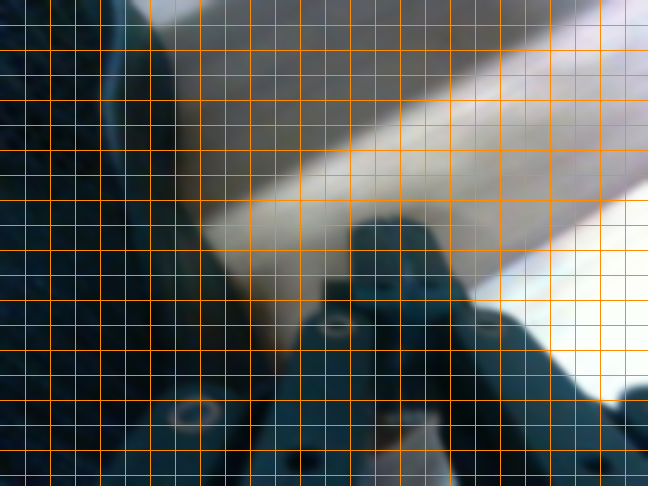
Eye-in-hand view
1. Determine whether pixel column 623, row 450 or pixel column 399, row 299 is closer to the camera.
Pixel column 623, row 450.
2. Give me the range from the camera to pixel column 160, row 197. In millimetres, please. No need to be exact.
Approx. 122 mm.
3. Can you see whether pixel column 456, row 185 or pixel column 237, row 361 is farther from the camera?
Pixel column 456, row 185.
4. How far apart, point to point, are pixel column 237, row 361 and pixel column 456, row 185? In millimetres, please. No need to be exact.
Approx. 75 mm.
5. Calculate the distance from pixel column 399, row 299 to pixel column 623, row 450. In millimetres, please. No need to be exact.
Approx. 38 mm.
